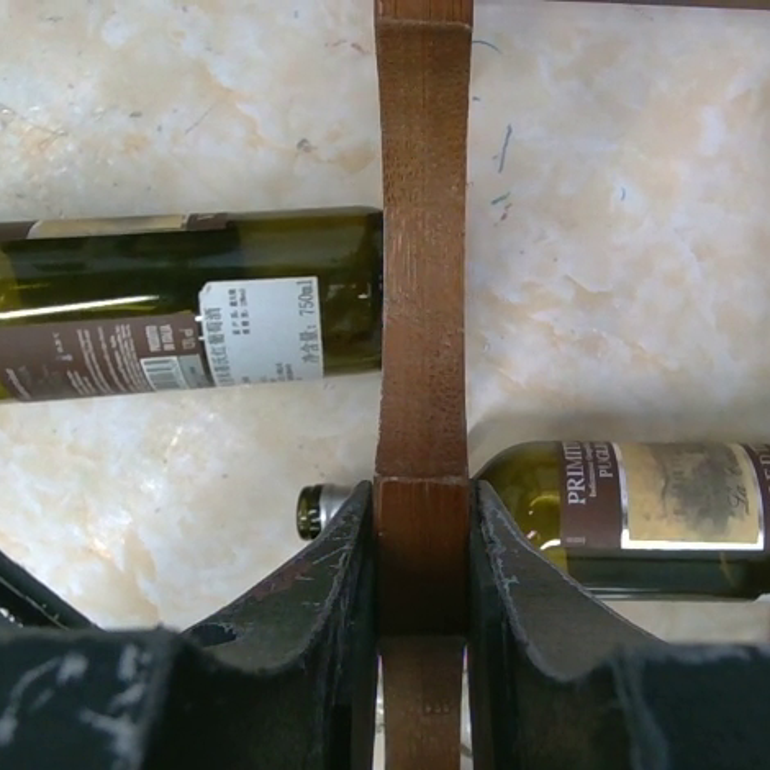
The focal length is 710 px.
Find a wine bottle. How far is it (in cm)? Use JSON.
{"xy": [742, 523], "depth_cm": 30.0}
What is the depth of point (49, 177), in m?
0.356
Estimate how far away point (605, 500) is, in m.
0.305
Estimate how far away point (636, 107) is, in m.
0.370
